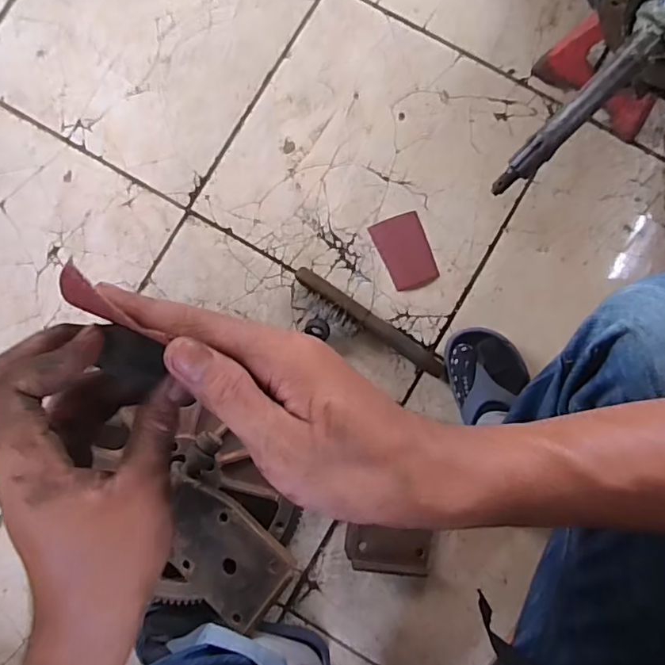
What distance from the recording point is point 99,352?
0.214 meters

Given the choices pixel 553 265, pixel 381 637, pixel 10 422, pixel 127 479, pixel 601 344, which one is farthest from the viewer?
pixel 553 265

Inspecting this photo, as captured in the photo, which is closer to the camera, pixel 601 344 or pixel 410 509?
pixel 410 509

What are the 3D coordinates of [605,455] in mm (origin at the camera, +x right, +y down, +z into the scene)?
(111, 50, 214)

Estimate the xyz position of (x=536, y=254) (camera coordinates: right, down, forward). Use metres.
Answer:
(0.289, -0.110, 0.755)

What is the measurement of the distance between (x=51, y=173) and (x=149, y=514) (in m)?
0.730

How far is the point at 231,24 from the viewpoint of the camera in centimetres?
80.0

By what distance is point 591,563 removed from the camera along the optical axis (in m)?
0.356

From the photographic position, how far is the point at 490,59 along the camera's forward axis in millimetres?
790

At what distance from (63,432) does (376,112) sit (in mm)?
685

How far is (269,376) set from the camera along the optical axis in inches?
7.93

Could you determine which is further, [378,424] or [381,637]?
[381,637]

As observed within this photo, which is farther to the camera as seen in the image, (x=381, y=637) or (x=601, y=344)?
(x=381, y=637)

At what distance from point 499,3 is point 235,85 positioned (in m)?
0.408

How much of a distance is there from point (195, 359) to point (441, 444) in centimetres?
10.6

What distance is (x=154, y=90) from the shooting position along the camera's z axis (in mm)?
782

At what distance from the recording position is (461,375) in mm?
686

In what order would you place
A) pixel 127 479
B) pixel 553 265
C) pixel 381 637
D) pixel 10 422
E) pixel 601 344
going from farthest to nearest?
pixel 553 265 → pixel 381 637 → pixel 601 344 → pixel 127 479 → pixel 10 422

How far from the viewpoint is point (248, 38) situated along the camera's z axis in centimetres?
79.7

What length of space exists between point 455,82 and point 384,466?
0.735m

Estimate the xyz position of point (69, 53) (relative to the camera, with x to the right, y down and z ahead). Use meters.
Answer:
(-0.393, -0.414, 0.791)

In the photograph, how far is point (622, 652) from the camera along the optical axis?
0.352 meters

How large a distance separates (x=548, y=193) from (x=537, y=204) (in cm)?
2.3
